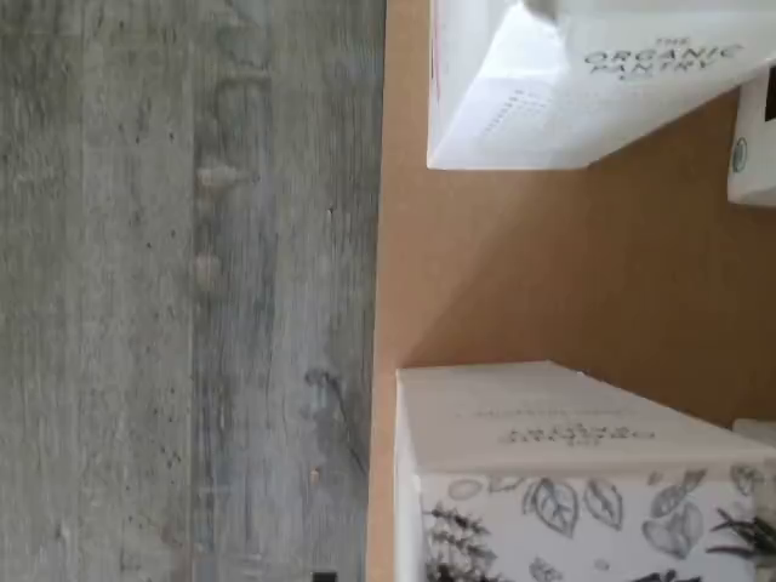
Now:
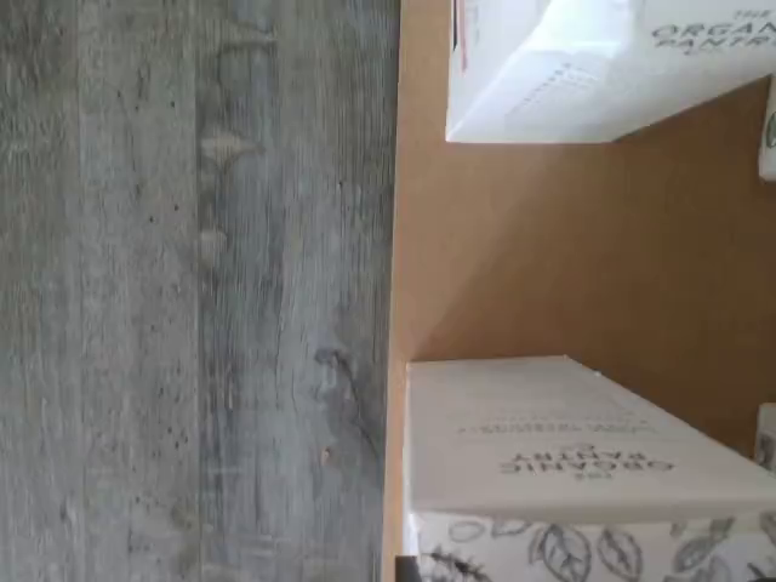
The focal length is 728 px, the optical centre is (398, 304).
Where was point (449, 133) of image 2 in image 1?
[429, 160]
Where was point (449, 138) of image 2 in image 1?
[430, 165]
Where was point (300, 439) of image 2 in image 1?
[290, 459]
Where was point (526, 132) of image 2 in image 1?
[501, 159]
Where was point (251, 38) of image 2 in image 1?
[247, 74]
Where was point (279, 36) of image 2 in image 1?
[273, 73]
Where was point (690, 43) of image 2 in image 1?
[621, 68]
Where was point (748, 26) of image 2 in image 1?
[671, 52]
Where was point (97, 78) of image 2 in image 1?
[100, 111]
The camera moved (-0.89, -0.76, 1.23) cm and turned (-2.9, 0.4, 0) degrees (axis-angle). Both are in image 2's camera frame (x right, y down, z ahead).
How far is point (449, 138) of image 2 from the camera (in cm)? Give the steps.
Match in image 1: (430, 165)
Lens distortion: small
Corrected for the turn = (430, 165) rotated by (2.9, -0.4, 0) degrees = (425, 126)
Parallax in x = 425 − 449 = -24 px
Pixels from centre = 425 − 398 = 27 px
Depth = (focal length × move right − pixels from centre × move ahead) / parallax = (728 × (-0.89) − 27 × 1.23) / (-24) = (-647.92 − 33.21) / (-24) = -681.13 / (-24) = 28.4 cm
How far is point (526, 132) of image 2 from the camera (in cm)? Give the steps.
Match in image 1: (501, 159)
Lens distortion: small
Corrected for the turn = (501, 159) rotated by (2.9, -0.4, 0) degrees = (497, 120)
Parallax in x = 497 − 526 = -29 px
Pixels from centre = 497 − 398 = 99 px
Depth = (focal length × move right − pixels from centre × move ahead) / parallax = (728 × (-0.89) − 99 × 1.23) / (-29) = (-647.92 − 121.77) / (-29) = -769.69 / (-29) = 26.5 cm
